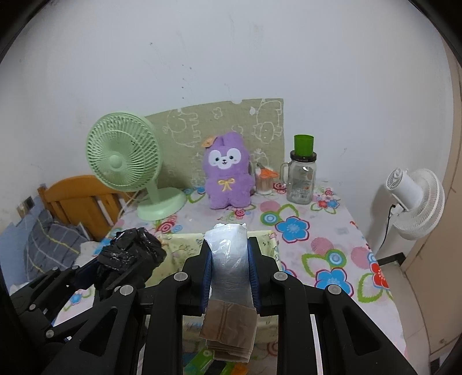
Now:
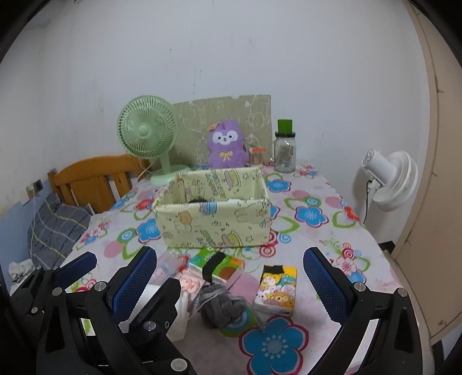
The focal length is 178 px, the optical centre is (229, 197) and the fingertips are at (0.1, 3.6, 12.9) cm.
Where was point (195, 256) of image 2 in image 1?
[190, 363]
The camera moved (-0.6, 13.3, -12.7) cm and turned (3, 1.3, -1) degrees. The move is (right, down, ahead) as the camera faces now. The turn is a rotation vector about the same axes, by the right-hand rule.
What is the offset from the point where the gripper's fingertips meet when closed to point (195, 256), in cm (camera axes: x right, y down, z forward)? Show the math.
Match in image 1: (190, 363)
Lens distortion: too large to triangulate
Estimated depth ≈ 26.5 cm
Right of the camera ≈ -5.3 cm
Down from the camera ≈ 9.2 cm
Offset = (right, down, depth) − fingertips = (-5.3, 9.2, 26.5) − (0.1, 3.6, 12.9) = (-5.4, 5.6, 13.6) cm
Between the fingers? no
